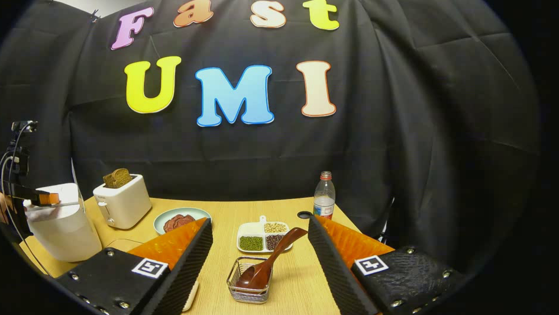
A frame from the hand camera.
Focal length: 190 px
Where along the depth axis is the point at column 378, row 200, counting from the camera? 83.9 centimeters
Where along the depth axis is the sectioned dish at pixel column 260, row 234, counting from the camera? 52.1 centimeters
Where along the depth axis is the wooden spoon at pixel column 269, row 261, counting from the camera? 29.4 centimeters
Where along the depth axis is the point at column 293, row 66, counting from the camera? 79.2 centimeters
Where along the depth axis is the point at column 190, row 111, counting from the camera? 78.1 centimeters
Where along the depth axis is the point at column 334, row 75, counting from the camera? 81.7 centimeters
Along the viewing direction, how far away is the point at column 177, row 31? 66.8 centimeters
